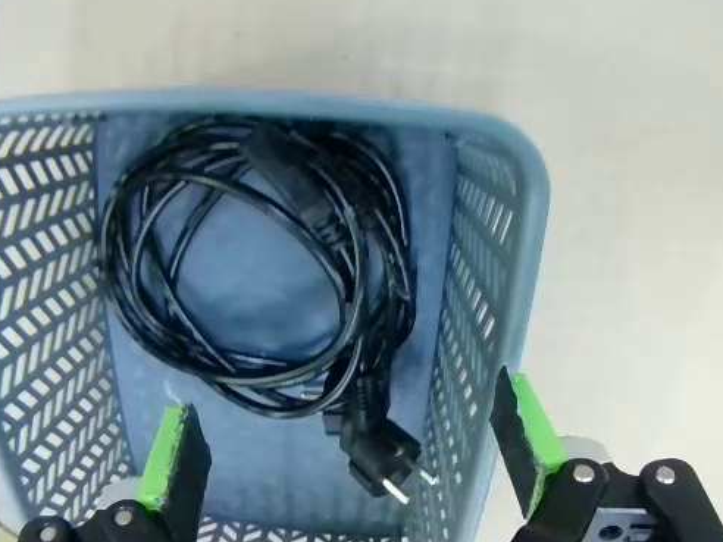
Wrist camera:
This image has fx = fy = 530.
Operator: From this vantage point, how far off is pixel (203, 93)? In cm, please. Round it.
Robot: Somewhere near 14cm.
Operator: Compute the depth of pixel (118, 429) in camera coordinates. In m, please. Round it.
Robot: The camera is 0.33m from pixel (118, 429).
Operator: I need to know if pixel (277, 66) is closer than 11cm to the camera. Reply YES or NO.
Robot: NO
